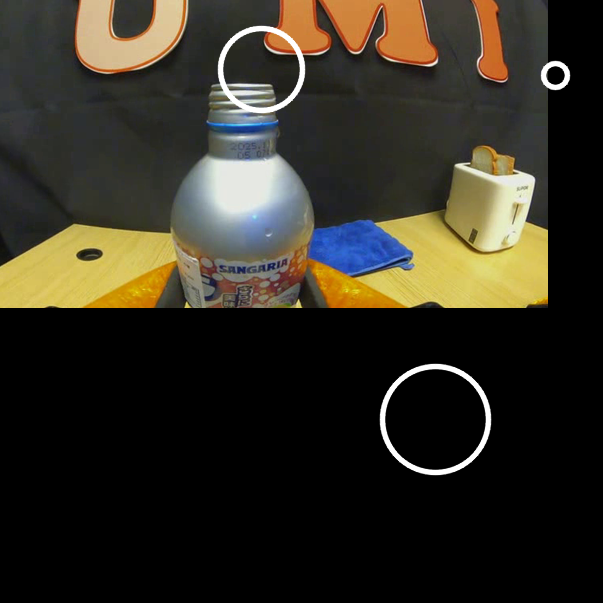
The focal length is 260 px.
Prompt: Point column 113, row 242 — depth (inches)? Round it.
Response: Around 16 inches.

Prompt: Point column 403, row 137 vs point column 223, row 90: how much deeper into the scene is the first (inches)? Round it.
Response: Estimated 15 inches.

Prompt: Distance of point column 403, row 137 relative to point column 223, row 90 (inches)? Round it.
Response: ~19 inches

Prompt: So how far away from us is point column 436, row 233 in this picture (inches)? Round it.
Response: 18 inches, roughly.

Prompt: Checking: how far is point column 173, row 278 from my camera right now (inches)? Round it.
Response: Estimated at 4 inches.

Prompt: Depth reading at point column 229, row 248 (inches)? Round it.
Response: It's 3 inches away.

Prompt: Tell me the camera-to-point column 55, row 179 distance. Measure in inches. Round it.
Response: That's 16 inches.

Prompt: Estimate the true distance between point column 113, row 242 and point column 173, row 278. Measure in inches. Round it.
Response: Roughly 17 inches in a straight line.

